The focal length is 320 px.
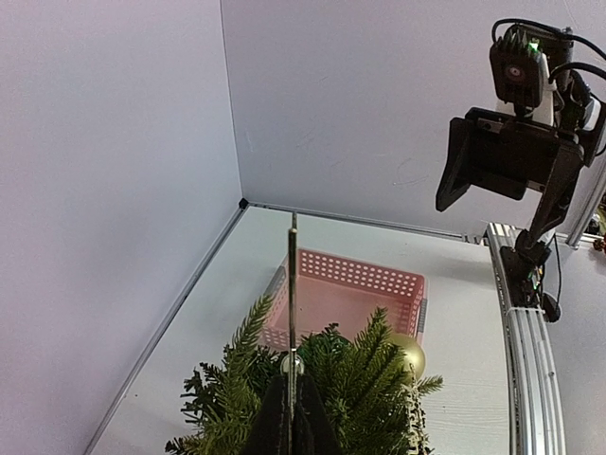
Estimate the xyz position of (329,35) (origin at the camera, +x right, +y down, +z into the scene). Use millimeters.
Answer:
(78, -419, 641)

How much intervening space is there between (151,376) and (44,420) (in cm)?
23.1

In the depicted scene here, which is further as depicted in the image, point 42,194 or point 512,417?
point 512,417

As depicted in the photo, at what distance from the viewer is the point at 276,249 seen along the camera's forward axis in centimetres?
80.6

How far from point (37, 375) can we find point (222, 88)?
0.72 m

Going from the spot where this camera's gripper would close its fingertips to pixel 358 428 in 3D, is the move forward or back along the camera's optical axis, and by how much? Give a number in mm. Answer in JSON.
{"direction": "forward", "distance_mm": 103}

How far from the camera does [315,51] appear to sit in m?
0.67

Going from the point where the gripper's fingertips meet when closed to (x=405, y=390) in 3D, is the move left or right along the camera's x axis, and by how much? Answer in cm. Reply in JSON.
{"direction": "right", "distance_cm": 7.8}

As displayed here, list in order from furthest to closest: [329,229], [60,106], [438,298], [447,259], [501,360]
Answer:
[329,229] > [447,259] > [438,298] > [501,360] > [60,106]

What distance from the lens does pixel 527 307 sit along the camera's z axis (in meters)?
0.59

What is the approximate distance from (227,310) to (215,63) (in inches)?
22.35

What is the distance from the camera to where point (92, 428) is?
429mm

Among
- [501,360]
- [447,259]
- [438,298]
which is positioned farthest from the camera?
[447,259]

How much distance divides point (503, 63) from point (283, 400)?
0.23 m

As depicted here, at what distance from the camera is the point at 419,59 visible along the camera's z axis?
24.42 inches

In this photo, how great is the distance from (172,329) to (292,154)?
20.97 inches

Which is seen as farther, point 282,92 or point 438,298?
point 282,92

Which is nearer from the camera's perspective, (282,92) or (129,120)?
(129,120)

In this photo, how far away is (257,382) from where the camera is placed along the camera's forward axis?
9.10 inches

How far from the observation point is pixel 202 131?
2.308 ft

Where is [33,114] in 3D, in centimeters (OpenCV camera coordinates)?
(-32.8, -13.6, 29.8)

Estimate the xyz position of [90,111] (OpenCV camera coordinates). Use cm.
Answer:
(-29.9, -16.2, 38.9)

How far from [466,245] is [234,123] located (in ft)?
2.33

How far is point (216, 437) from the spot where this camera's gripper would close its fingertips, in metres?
0.07

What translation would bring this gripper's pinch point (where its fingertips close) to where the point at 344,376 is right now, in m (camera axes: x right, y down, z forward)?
(0.037, 0.060, 0.123)

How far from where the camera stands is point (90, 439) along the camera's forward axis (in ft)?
1.38

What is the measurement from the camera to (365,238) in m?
0.83
